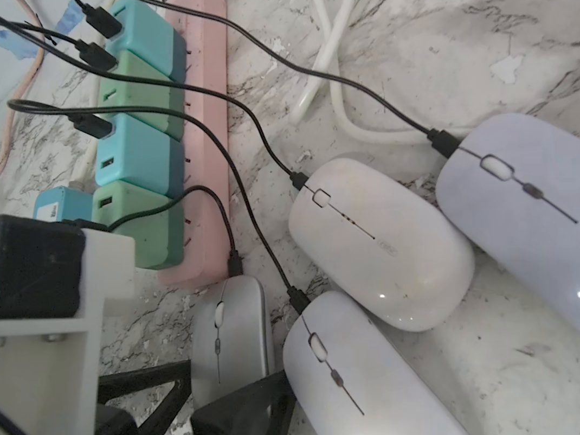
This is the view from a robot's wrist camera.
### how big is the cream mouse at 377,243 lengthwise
10.5 cm

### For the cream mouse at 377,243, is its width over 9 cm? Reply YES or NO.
NO

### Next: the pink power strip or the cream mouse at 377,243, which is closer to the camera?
The cream mouse

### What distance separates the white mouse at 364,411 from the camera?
16.6 cm

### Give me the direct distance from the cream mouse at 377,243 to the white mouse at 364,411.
7.3 cm

